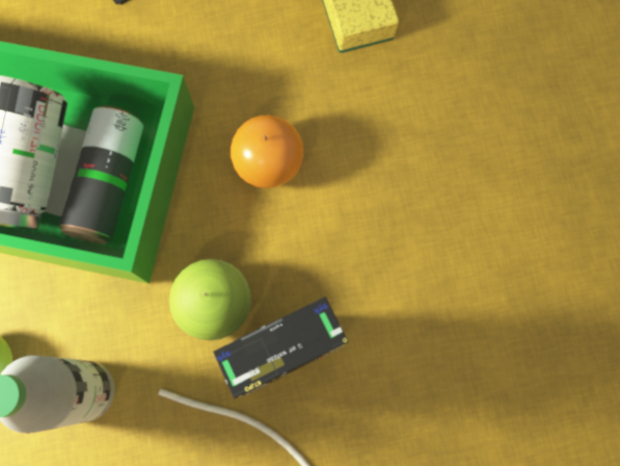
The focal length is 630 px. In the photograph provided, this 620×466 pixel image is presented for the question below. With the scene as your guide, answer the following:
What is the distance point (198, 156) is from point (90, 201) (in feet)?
0.420

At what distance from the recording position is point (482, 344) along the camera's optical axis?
2.085ft

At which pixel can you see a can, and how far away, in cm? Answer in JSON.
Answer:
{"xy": [102, 175], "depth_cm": 60.9}

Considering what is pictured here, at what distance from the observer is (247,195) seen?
2.181 ft

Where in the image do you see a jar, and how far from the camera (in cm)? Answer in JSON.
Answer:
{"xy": [10, 152], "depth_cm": 55.6}

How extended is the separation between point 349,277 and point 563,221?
23.2cm

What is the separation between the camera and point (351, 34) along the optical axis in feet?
2.199

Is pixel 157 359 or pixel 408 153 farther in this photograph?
pixel 408 153

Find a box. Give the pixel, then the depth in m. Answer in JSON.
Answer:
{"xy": [280, 347], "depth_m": 0.479}

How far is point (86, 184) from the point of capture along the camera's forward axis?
60.5 cm

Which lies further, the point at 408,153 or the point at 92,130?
the point at 408,153

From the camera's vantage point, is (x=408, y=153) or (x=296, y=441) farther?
(x=408, y=153)

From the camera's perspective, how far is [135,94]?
65.5cm

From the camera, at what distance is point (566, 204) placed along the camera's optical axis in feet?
2.200

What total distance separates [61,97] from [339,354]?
14.50 inches

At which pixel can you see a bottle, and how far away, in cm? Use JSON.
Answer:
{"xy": [47, 393], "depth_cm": 46.9}

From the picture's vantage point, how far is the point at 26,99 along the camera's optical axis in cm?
55.9

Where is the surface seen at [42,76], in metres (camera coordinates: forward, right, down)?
(0.657, -0.285, -0.167)

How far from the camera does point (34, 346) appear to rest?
623 mm

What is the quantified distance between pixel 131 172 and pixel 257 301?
194 millimetres

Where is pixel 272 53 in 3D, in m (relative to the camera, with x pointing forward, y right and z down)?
(0.703, -0.042, -0.201)
